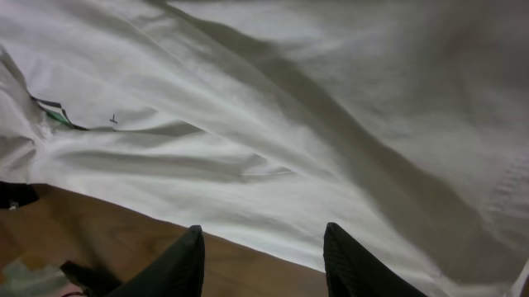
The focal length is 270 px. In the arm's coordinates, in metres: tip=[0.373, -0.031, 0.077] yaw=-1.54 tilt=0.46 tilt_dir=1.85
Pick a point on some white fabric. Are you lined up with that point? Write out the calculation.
White fabric: pixel (307, 114)
Where the gripper would land: (325, 136)
Gap right in the image ≈ -0.013 m
Gap up in the image ≈ 0.012 m
Image right, in the arm's axes = (cos(yaw), sin(yaw)) = (cos(-1.54), sin(-1.54)) = (0.031, -1.000)
Image up, in the arm's axes = (-sin(yaw), cos(yaw)) = (1.000, 0.031)
Move = gap right × image right + gap up × image up = -0.013 × (0.031, -1.000) + 0.012 × (1.000, 0.031) = (0.012, 0.013) m
Goal = tip + move = (0.373, -0.031) + (0.012, 0.013) = (0.385, -0.018) m
Length of the move = √(0.012² + 0.013²) = 0.018 m
Lined up (within 0.02 m)? 0.018 < 0.02, so yes
